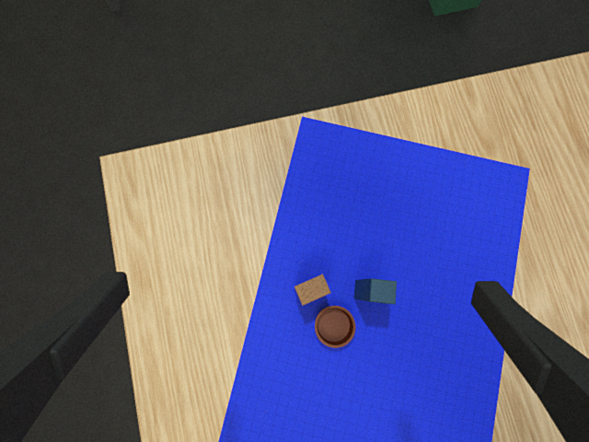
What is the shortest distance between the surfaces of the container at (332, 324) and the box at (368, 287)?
14 millimeters

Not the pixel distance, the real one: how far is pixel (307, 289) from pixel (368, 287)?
52 millimeters

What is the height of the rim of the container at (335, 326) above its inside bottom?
14 millimeters

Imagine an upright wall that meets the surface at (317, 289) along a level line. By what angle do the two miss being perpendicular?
0°

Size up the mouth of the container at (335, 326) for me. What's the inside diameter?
36 millimeters

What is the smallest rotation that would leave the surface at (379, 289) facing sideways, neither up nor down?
90°

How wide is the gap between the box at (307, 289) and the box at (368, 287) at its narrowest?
31 millimeters

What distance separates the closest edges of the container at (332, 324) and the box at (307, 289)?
14 millimeters

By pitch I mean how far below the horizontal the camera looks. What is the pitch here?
80°

